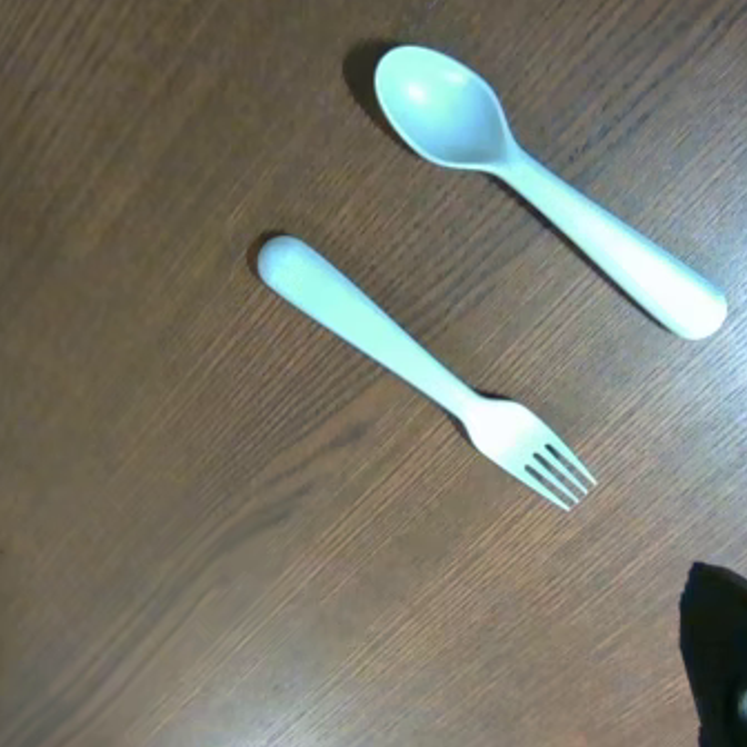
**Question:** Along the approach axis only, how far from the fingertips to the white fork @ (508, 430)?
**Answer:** 7.1 in

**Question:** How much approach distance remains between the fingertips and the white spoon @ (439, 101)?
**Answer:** 7.8 in

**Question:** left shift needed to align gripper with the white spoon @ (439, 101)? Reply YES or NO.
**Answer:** NO

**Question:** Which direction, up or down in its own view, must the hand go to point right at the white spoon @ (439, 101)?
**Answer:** Up

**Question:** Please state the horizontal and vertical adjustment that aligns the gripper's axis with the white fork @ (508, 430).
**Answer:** Right by 3.3 in, down by 3.2 in

